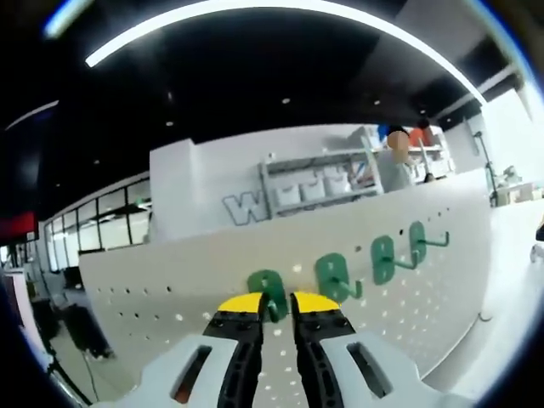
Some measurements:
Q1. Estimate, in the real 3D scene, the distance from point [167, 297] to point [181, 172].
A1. about 2.565 metres

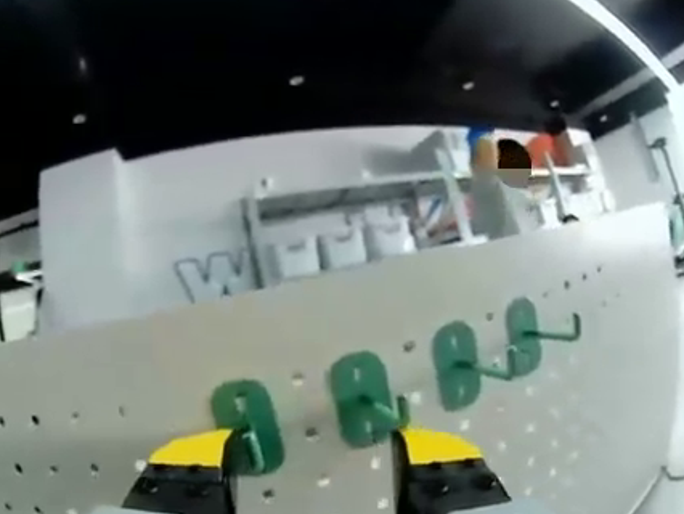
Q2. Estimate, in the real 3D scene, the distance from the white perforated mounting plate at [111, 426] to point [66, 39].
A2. about 2.225 metres

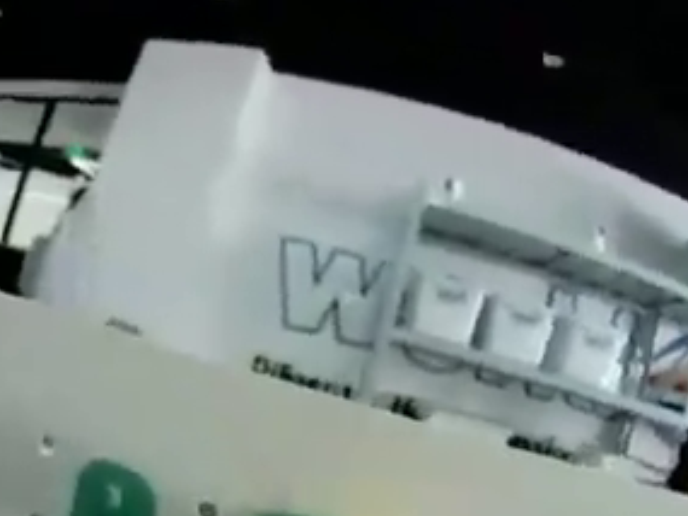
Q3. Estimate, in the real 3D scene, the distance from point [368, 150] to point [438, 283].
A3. about 1.056 metres

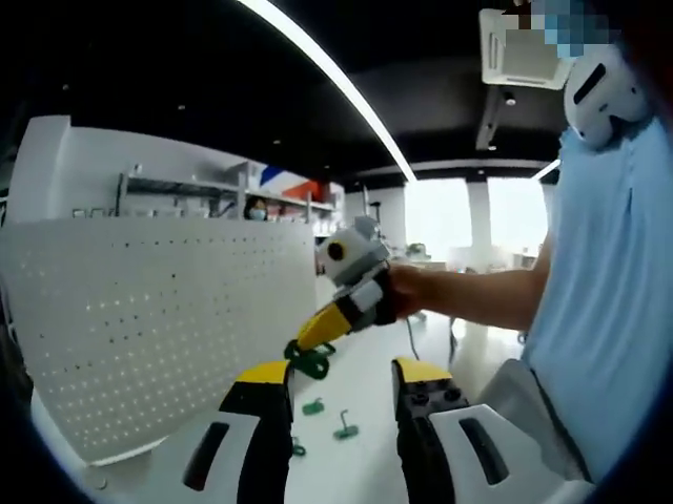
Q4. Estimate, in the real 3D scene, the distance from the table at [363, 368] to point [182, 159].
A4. about 3.137 metres

